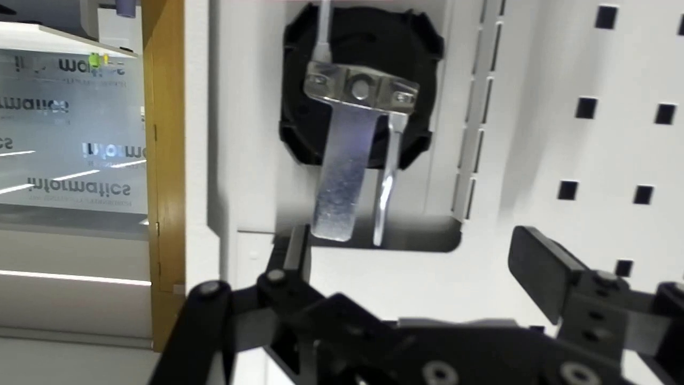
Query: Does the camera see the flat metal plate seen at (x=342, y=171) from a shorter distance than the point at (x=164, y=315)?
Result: yes
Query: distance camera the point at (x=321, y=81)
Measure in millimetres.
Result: 154mm
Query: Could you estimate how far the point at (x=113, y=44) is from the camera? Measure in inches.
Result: 94.7in
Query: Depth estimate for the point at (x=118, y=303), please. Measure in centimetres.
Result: 271.7cm
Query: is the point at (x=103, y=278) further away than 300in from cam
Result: no
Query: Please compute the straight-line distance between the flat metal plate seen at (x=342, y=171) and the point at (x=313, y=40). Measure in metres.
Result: 0.058m
